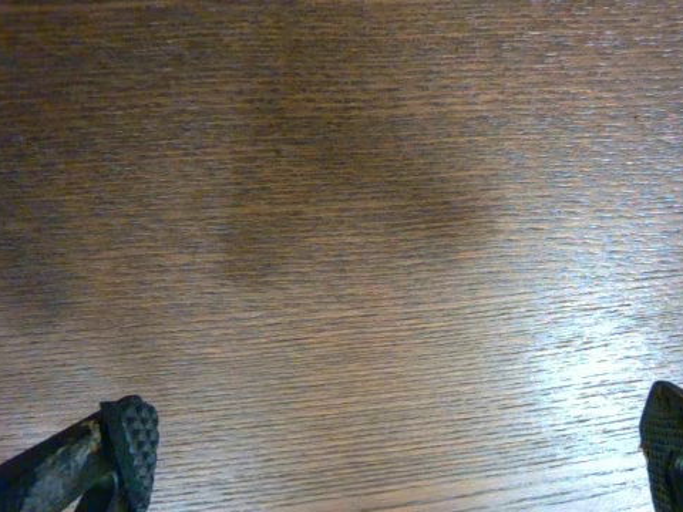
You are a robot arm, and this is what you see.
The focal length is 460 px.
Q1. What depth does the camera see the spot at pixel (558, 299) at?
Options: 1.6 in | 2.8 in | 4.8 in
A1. 4.8 in

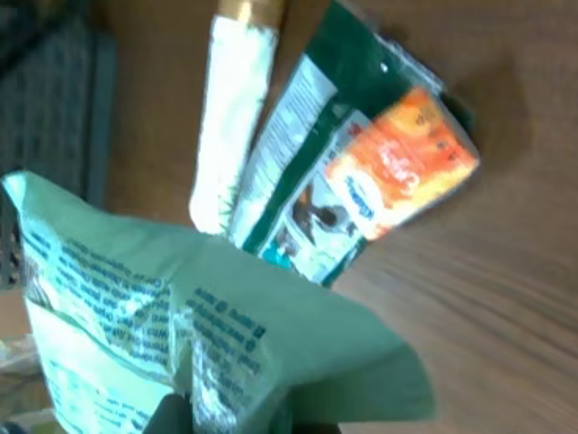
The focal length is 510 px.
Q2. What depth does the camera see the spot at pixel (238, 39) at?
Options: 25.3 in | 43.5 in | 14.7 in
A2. 14.7 in

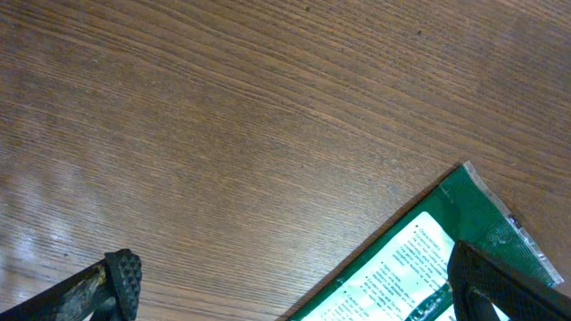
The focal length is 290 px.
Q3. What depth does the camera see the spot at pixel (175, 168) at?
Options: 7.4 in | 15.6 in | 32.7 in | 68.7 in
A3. 7.4 in

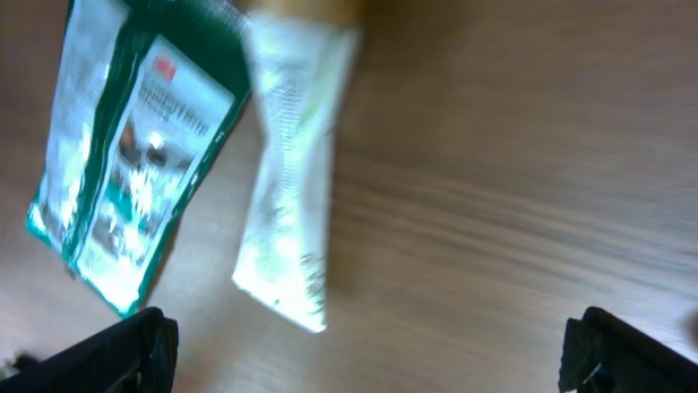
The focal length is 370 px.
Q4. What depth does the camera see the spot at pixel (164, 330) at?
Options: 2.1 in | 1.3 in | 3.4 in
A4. 3.4 in

